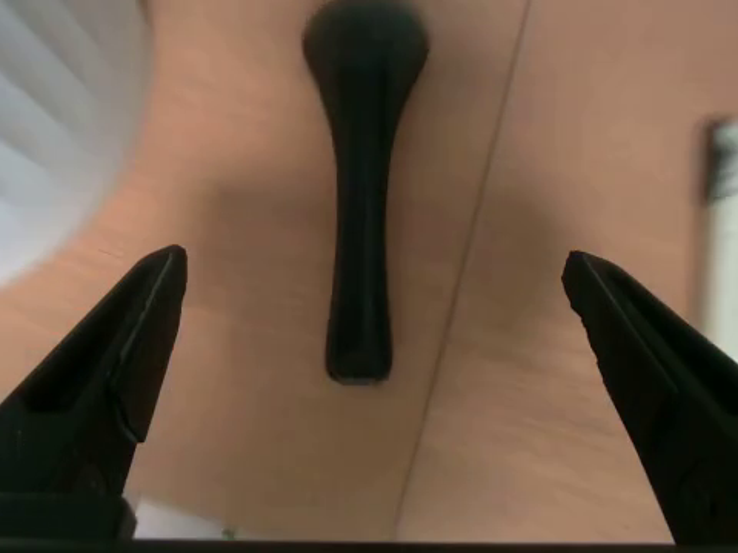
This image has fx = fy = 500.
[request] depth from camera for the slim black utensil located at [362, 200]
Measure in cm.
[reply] 15 centimetres
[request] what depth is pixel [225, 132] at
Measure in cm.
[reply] 17 centimetres
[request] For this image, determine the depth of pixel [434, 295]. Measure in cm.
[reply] 16 centimetres
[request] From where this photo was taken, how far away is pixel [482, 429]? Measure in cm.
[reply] 16 centimetres
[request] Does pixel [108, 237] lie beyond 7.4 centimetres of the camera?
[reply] yep
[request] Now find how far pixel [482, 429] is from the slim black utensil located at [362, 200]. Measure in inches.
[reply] 3 inches
